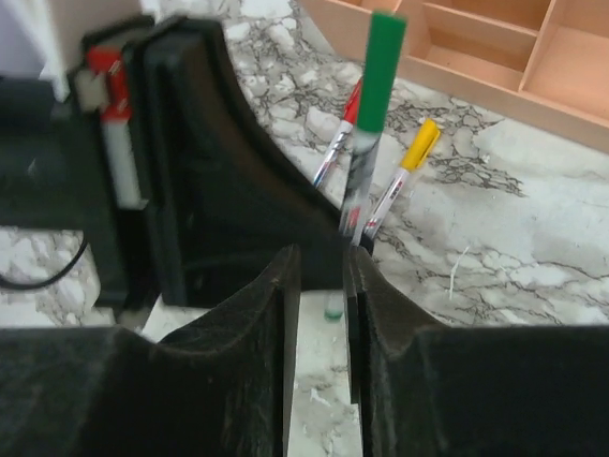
Swinging the camera right or left would put the yellow-capped pen at (427, 137) farther from the centre of view. Which is it?
=> left
Would the organizer at (558, 41) appear on the left or right if this photo were shown unmirrored?
=> right
Camera's-eye view: which sideways move, right or left, would carry the gripper clear of the yellow-capped pen at (427, 137)?
=> left
What sign is the organizer at (558, 41)'s horizontal offset from centre if rightward counts as positive, positive or negative?
=> positive
